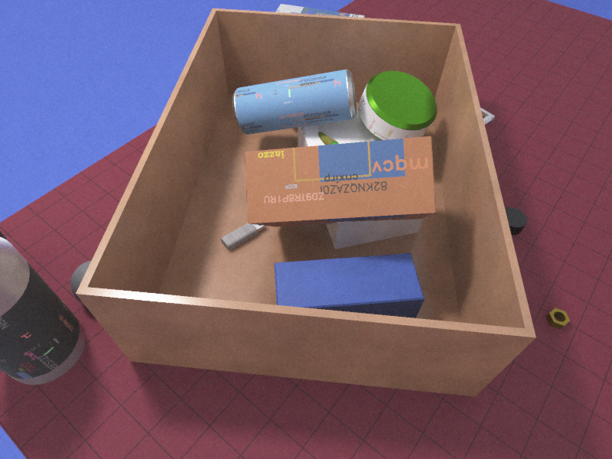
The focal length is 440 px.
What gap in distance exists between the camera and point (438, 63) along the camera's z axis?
556mm

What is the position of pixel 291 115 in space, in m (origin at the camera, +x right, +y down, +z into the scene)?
(-0.016, -0.124, 0.476)

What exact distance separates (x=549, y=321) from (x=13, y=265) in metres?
0.448

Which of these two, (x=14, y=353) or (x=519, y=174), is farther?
(x=519, y=174)

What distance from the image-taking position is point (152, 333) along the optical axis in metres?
0.331

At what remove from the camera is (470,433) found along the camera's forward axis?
352 millimetres

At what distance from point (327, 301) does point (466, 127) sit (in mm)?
235

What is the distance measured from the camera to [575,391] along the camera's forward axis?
0.374 metres

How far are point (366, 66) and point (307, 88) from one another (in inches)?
5.66

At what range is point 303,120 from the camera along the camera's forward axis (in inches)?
18.93

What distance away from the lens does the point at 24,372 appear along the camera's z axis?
348 millimetres

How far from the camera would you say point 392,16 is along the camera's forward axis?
77.5 cm

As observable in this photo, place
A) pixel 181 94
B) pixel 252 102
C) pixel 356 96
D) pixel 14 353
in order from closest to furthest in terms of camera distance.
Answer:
1. pixel 14 353
2. pixel 181 94
3. pixel 252 102
4. pixel 356 96

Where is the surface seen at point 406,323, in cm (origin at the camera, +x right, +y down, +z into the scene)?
(6.5, 6.1, 28.0)

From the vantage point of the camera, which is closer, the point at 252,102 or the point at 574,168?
the point at 252,102

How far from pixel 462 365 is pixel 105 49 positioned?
6.615ft

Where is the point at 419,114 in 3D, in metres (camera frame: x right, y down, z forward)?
(0.124, -0.126, 0.475)

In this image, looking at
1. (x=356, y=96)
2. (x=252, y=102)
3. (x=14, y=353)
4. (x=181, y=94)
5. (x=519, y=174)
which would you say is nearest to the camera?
(x=14, y=353)

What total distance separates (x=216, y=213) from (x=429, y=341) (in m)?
0.281

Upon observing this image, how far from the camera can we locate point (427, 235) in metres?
0.472

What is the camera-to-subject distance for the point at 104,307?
0.302 m

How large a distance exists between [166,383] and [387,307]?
7.83 inches

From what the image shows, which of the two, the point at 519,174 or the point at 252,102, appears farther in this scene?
the point at 519,174
